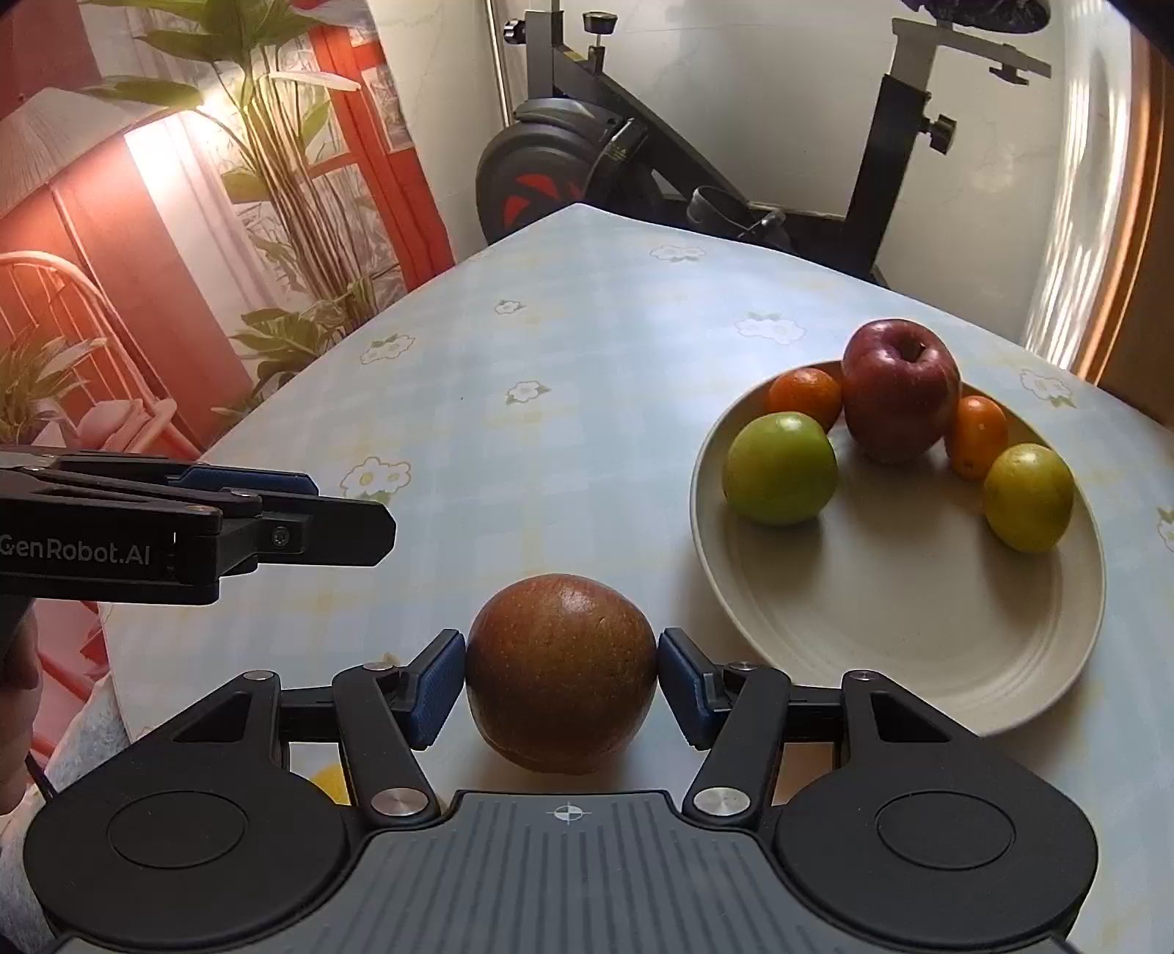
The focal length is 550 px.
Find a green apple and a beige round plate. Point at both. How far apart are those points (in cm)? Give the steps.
Green apple: at (780, 472), depth ≈ 19.8 cm
Beige round plate: at (899, 581), depth ≈ 19.4 cm
Gap across the image ≈ 7.1 cm
Depth gap = 19.8 - 19.4 = 0.4 cm
Straight-line distance = √(gap across the image² + depth gap²) = √(7.1² + 0.4²) = 7.1 cm
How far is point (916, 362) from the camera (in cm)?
19.6
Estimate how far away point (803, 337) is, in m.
0.311
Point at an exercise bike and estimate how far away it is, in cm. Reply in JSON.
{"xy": [585, 140], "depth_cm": 76.0}
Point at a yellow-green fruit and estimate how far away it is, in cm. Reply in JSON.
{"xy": [1029, 492], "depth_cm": 16.3}
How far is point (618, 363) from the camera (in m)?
0.324
